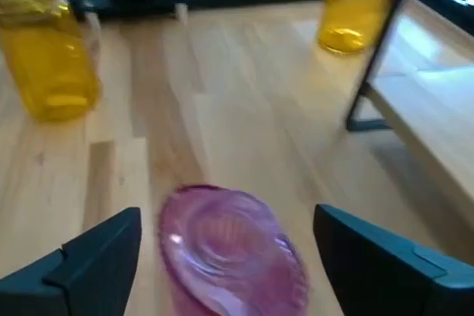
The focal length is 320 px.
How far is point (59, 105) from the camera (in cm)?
26.4
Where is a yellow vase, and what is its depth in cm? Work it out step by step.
Location: (33, 27)
Opposite edges: (7, 65), (81, 33)
Apparent size = √((81 − 7)² + (65 − 33)²) = 81 px
True size ≈ 6.0 cm
Depth = focal length × true size ÷ apparent size = 320 × 6.0 ÷ 81 = 23.7 cm
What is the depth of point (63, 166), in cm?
23.6
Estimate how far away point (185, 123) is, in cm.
26.5
